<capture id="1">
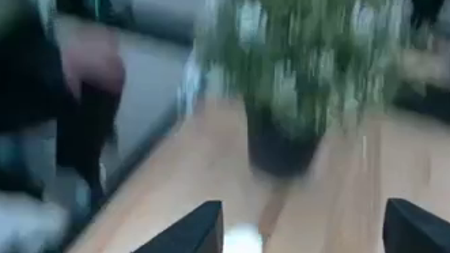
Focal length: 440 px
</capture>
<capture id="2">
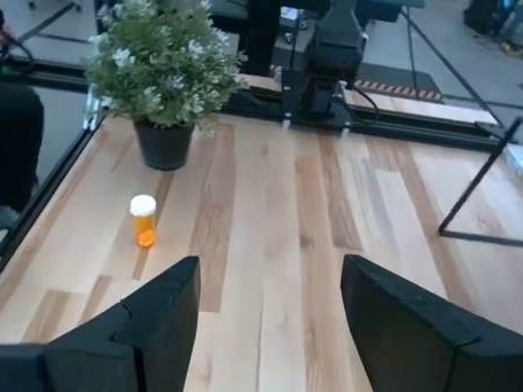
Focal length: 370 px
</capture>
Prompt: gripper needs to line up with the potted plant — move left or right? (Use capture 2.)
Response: left

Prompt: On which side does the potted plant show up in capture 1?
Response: right

